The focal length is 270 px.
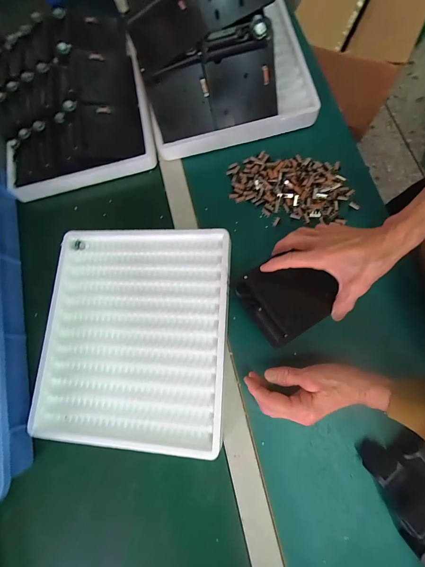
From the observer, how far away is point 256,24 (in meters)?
0.386

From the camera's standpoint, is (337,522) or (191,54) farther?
(191,54)

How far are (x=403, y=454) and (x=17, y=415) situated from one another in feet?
1.715

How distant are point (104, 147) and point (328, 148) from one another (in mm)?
398

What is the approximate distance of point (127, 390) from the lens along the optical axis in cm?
39.7

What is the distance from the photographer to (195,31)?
17.19 inches

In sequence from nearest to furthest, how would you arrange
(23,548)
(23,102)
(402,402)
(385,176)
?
1. (402,402)
2. (23,548)
3. (23,102)
4. (385,176)

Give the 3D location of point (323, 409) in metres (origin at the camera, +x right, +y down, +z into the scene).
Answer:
(0.123, 0.141, 0.297)

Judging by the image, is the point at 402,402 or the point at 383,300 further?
the point at 383,300

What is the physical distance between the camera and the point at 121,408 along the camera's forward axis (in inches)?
15.35

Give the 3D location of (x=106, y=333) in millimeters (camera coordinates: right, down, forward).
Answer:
(-170, 81, 425)

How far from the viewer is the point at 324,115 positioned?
46.7 cm

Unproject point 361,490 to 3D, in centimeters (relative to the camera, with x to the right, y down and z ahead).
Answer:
(19.4, 26.9, 34.6)

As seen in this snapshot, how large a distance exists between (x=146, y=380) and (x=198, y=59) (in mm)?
507

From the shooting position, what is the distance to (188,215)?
47.5cm

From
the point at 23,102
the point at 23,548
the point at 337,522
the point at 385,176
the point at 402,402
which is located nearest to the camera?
the point at 402,402

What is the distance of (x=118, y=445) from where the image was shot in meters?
0.366

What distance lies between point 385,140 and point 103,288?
151.9 cm

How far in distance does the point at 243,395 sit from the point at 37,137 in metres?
0.570

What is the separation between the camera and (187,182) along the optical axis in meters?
0.485

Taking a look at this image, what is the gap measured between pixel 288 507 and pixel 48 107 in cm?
75.8

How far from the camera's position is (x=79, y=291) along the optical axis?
0.448 metres

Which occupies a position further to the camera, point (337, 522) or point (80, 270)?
point (80, 270)
